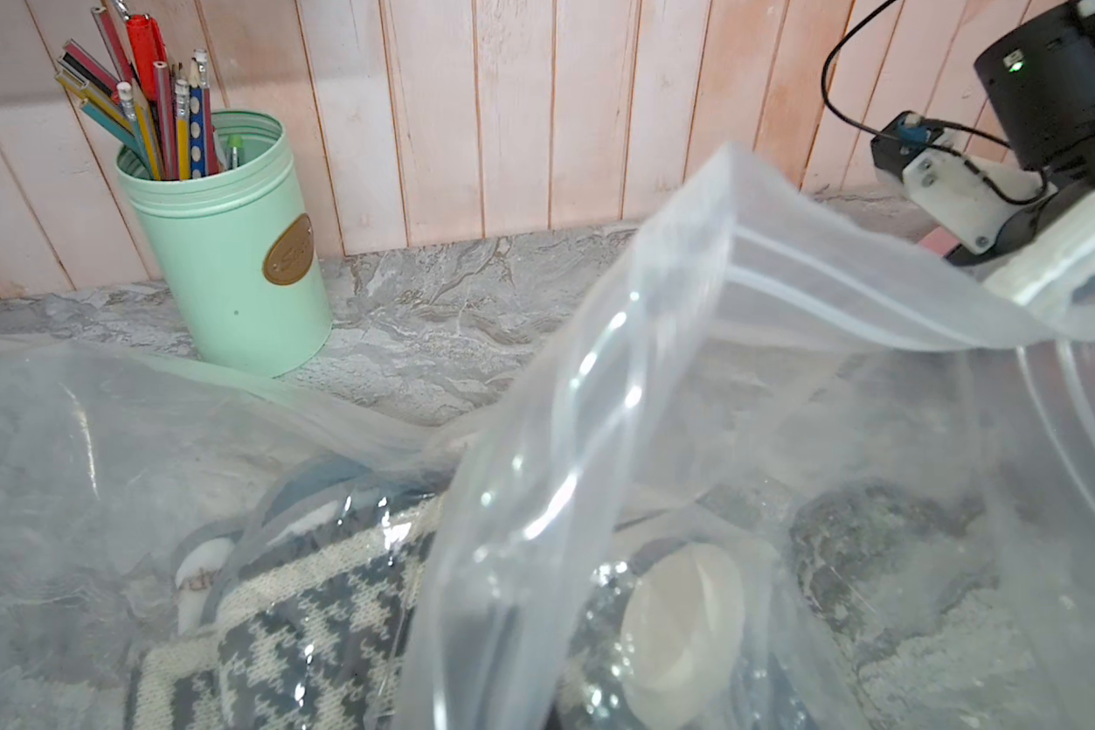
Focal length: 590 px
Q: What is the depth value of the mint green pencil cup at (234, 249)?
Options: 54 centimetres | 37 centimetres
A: 37 centimetres
